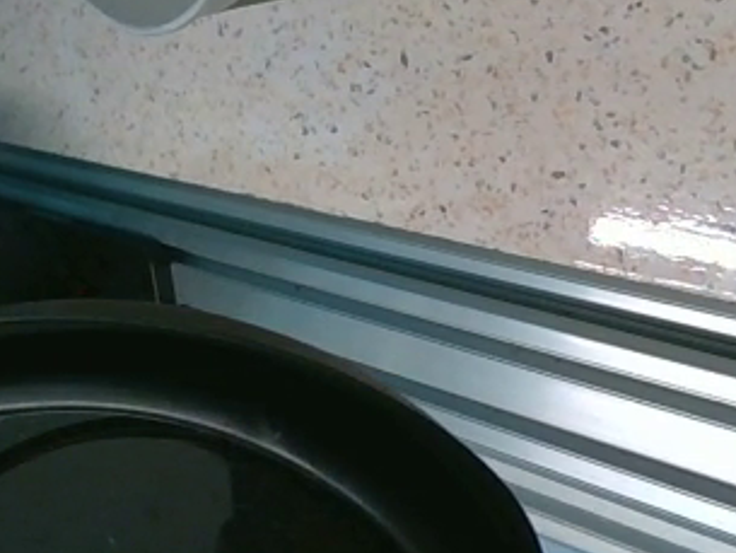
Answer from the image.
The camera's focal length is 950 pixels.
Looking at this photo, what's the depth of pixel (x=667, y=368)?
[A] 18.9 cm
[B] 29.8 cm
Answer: B
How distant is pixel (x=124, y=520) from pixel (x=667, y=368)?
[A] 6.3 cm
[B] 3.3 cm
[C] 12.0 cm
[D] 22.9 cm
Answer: D
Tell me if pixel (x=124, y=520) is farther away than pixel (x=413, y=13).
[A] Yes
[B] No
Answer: B
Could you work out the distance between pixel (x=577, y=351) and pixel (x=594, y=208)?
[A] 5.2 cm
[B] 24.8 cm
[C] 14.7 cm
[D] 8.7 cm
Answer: A
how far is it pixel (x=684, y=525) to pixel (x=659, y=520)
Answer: 0.9 cm
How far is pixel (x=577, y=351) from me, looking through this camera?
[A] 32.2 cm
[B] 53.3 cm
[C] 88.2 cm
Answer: A
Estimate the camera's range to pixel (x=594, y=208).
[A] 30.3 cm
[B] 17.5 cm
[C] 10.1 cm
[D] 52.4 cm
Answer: A
